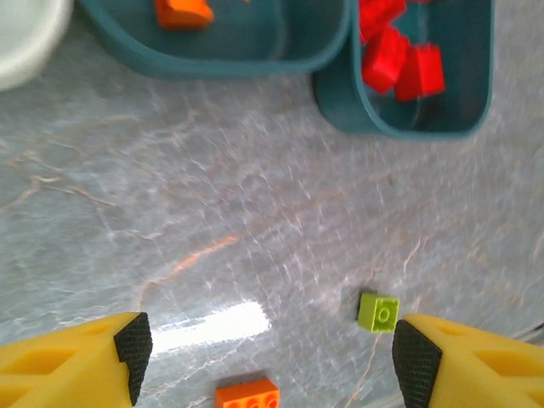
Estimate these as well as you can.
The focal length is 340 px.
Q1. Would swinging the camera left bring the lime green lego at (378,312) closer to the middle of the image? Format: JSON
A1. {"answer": "no"}

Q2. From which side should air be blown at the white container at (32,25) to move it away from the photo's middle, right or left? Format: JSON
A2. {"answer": "right"}

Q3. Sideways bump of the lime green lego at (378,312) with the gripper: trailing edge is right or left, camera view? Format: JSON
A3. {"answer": "left"}

